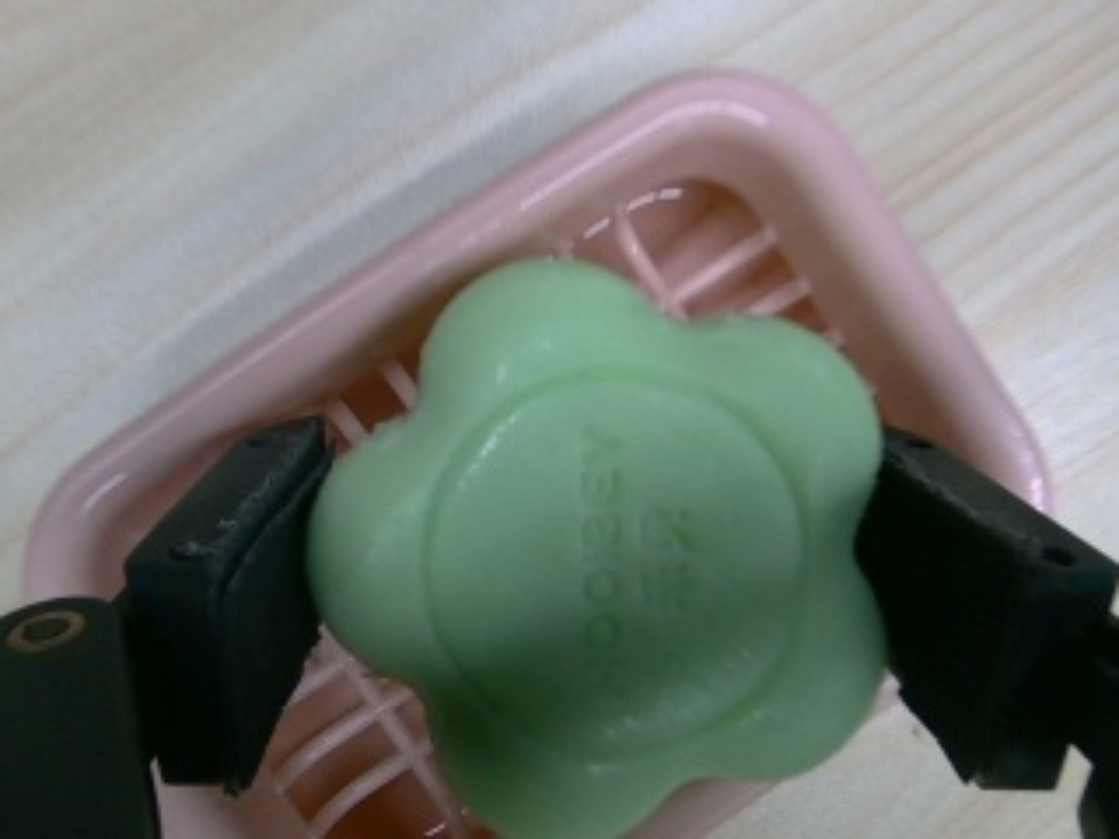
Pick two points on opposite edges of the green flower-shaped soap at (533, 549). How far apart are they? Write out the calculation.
Real size ≈ 5.4 cm
Edge pixels: (312, 556), (854, 540)
Size in the image = √((854 − 312)² + (556 − 540)²) = 542 px
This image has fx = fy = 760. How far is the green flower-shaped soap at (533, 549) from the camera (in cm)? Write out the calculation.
Depth = focal length × real size ÷ size in the image = 760 × 5.4 ÷ 542 = 7.6 cm
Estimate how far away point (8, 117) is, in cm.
12.5
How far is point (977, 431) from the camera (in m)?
0.10
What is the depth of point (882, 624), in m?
0.08
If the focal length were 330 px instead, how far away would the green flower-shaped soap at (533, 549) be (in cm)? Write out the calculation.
Depth = focal length × real size ÷ size in the image = 330 × 5.4 ÷ 542 = 3.3 cm
